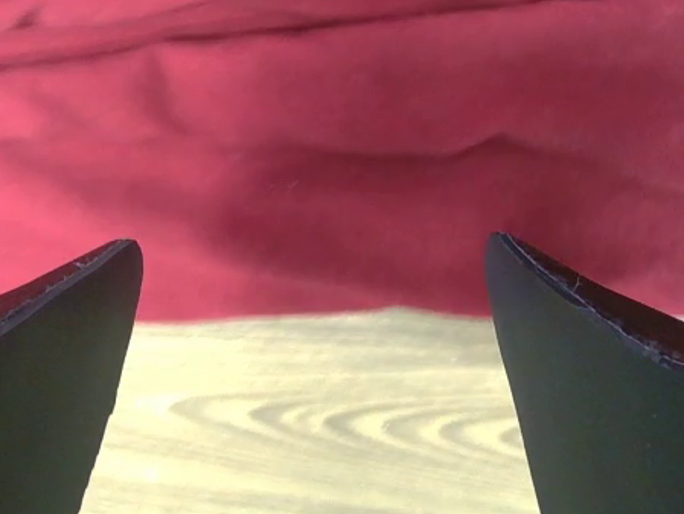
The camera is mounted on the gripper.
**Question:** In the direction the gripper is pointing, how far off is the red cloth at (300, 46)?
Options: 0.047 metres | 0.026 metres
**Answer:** 0.047 metres

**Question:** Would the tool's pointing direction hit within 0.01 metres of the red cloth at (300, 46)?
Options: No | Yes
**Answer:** No

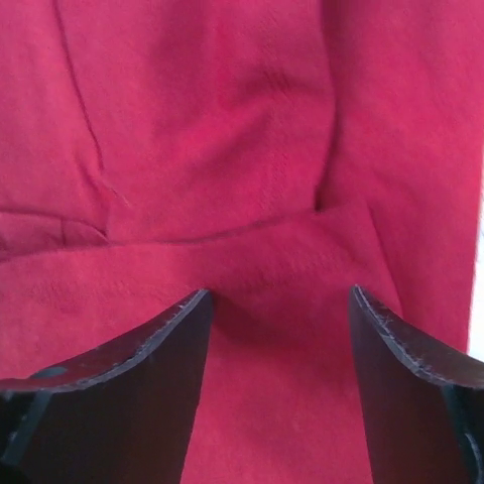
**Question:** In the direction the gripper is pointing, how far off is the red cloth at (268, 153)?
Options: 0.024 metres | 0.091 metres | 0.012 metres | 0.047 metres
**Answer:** 0.047 metres

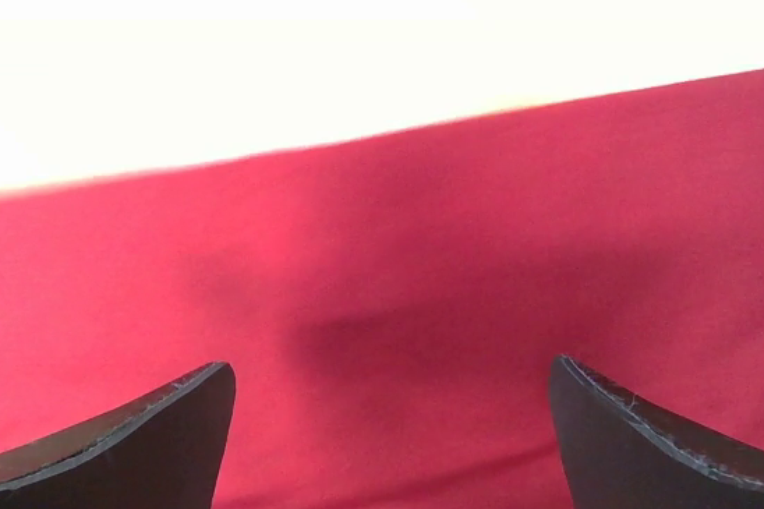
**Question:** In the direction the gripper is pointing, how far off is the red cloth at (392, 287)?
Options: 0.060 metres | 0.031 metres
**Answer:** 0.031 metres

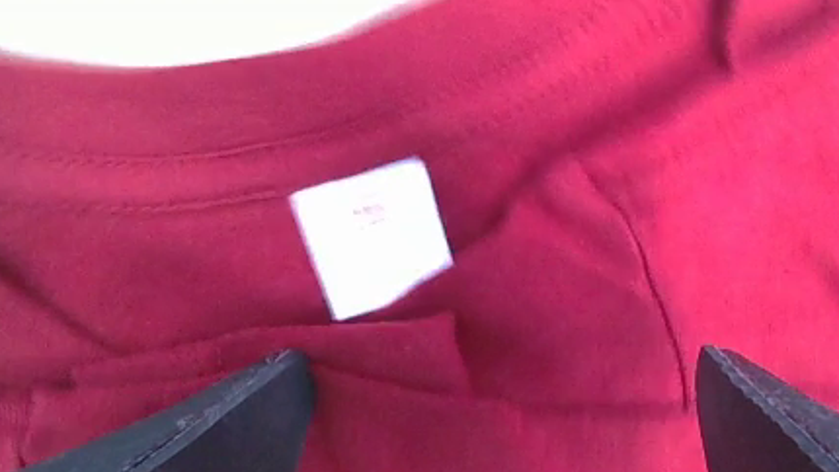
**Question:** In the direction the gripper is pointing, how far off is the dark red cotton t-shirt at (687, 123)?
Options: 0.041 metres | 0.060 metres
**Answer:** 0.041 metres

